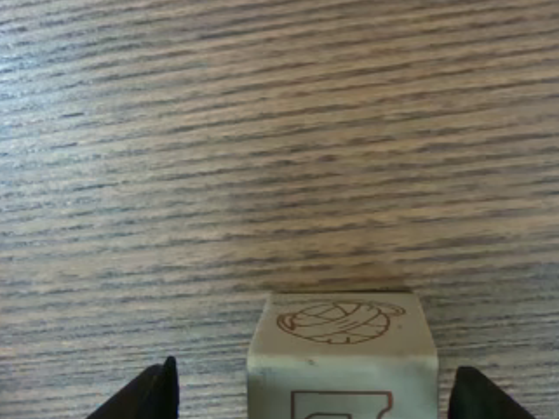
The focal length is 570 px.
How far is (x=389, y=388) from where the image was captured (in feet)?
0.286

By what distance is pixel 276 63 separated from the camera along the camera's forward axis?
10.9 centimetres

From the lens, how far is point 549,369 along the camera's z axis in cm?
11.5

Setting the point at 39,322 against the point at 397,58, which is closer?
the point at 397,58

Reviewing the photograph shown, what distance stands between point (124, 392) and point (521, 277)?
0.255ft

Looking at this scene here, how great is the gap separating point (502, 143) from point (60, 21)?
0.090m

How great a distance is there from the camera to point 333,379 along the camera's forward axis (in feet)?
0.288

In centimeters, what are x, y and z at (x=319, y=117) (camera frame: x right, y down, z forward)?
(0.8, -1.8, 11.0)

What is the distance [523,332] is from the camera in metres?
0.114

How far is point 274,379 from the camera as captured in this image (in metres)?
0.089

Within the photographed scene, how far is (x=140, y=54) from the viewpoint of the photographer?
0.111 metres

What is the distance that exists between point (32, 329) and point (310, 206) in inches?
2.64

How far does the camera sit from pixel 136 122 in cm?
11.4

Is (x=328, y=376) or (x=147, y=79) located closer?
(x=328, y=376)

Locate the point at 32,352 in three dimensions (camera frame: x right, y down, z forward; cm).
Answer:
(-5.4, 3.1, 12.8)

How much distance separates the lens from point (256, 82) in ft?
0.360

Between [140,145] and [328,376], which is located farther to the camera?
[140,145]

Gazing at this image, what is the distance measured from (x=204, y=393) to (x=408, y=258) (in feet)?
0.175

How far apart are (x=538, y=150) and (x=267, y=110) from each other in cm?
5.4

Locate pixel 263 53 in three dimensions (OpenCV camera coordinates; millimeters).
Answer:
(-3, -30, 109)

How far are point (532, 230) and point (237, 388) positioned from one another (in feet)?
0.229
